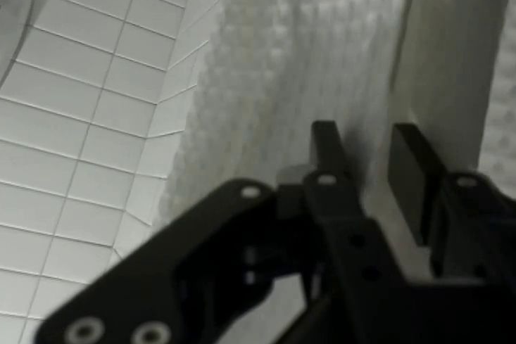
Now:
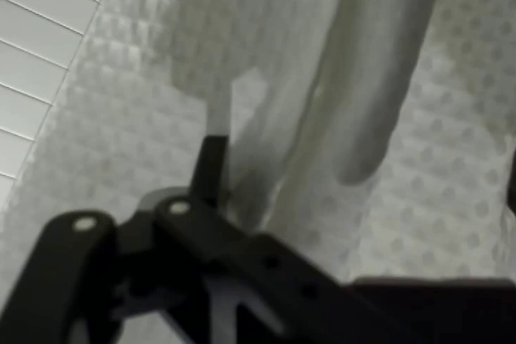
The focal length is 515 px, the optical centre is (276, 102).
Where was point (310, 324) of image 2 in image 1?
on the gripper
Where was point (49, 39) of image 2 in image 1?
[83, 61]
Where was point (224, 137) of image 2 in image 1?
moved
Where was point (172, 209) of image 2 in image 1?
on the gripper
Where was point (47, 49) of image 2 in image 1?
[82, 71]
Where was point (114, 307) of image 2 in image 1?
on the gripper
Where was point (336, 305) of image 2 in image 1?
on the gripper
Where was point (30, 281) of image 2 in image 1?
on the gripper
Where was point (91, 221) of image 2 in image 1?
on the gripper
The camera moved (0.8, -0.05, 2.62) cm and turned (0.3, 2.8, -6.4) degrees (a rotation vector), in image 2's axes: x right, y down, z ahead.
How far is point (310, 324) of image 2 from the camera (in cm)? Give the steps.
Same point in image 1: it moves with the camera, so can't triangulate
Depth by eye: about 7.5 cm
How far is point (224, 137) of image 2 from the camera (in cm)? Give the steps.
Same point in image 1: it moved, so can't triangulate
Depth by eye: about 15.0 cm
